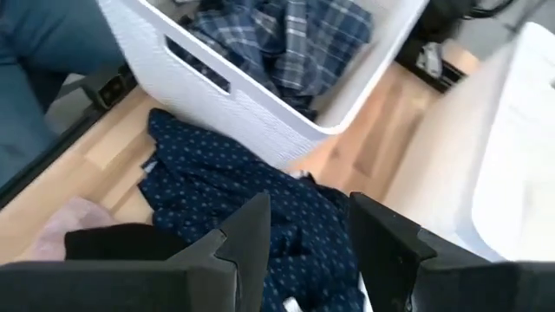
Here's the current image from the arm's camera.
need to line the fingers up with the navy cloth at x=206, y=174, which way, left or right?
left
In the eye-in-hand camera, how far vertically is the plaid fabric at x=291, y=40 from the gripper's approach line? Roughly is fine.
up by 70 millimetres
Forward gap along the approach axis between gripper tips and the navy cloth at x=206, y=174? Roughly is fine.
231 millimetres
